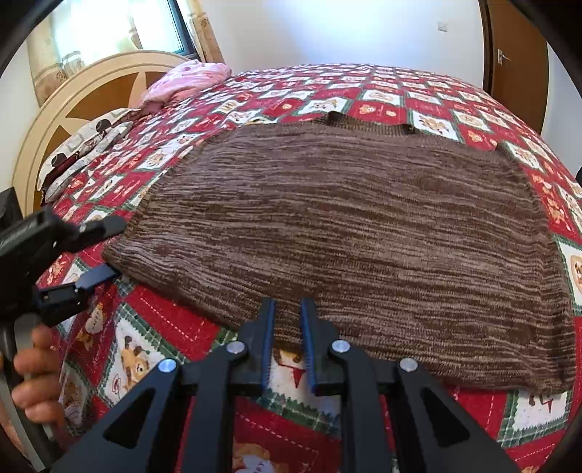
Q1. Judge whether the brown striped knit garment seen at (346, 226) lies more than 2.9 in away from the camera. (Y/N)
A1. Y.

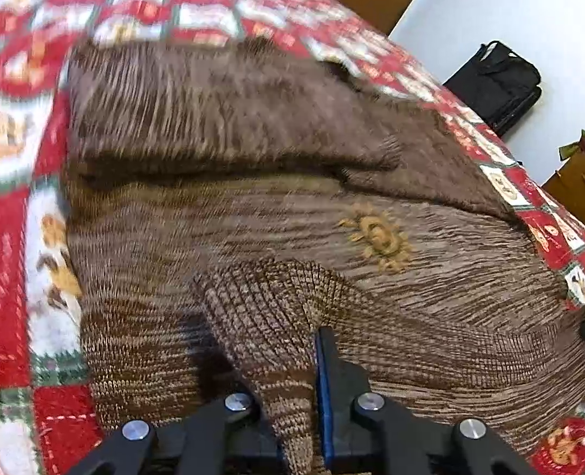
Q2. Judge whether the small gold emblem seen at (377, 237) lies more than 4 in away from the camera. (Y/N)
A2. Y.

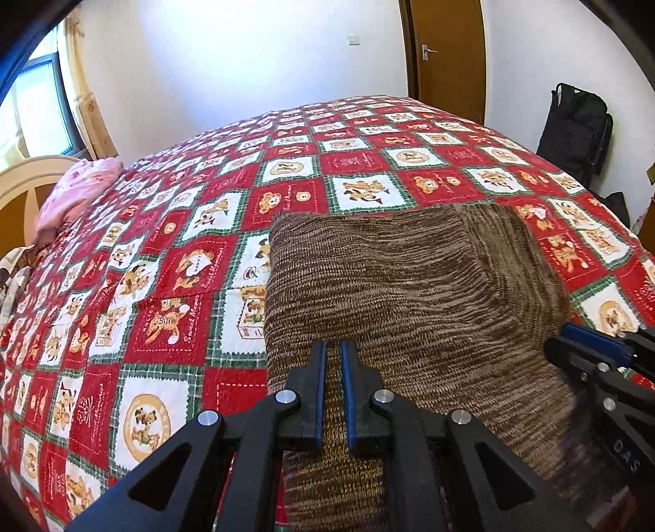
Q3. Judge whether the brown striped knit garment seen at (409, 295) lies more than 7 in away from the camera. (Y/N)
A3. N.

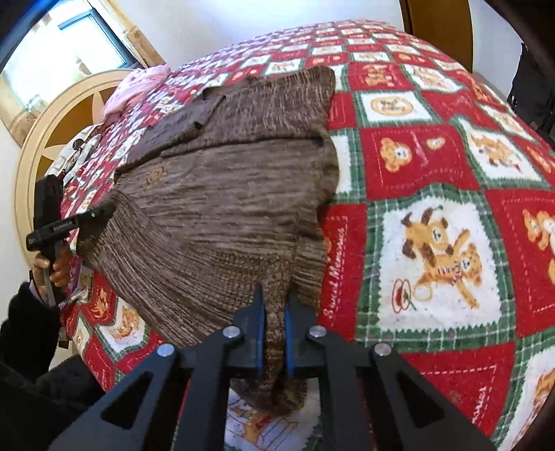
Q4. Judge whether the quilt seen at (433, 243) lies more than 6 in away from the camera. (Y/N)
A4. N.

